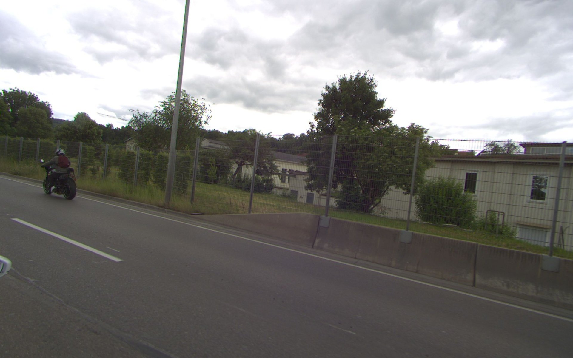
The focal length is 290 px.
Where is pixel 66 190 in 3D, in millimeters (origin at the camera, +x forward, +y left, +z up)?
(10090, 7600, -113)

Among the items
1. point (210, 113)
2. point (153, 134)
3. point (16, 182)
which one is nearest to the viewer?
point (16, 182)

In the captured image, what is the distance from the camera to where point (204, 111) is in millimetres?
45789

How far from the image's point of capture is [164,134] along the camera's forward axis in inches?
1625

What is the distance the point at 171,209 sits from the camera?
1025 centimetres

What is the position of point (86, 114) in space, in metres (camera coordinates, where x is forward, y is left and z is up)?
(62.40, 42.67, 14.85)

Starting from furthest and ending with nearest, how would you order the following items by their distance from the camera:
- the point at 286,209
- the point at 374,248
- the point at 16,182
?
the point at 16,182 > the point at 286,209 > the point at 374,248

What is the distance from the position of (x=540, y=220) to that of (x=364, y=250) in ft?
55.7

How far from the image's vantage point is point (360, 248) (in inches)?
277

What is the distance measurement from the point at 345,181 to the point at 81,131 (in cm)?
6386

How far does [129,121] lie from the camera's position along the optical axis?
40035 mm

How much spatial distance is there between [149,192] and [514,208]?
21.0 metres

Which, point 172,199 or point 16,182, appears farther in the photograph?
point 16,182

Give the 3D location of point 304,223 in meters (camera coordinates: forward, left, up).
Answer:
(7.86, -0.45, -0.94)

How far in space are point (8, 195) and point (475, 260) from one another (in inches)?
539

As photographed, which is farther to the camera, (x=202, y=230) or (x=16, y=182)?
(x=16, y=182)

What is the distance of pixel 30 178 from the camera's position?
15.0 meters

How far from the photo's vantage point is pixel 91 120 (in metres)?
62.5

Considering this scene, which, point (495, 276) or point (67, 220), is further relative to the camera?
point (67, 220)

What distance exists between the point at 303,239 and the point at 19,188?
1196 centimetres

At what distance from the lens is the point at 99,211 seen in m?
8.84

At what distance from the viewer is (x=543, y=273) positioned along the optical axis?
18.0 ft

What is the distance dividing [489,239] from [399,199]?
14552mm
